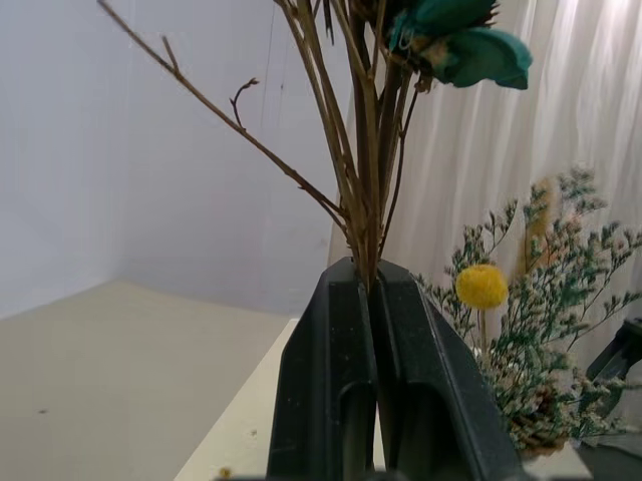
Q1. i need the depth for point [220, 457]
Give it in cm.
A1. The depth is 36.7cm.

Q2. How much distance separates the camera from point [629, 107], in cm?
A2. Looks like 116.2cm.

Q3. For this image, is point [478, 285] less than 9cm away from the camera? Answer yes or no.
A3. no

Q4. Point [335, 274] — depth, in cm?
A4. Close to 7.9cm.

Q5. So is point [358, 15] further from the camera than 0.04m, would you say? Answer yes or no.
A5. yes

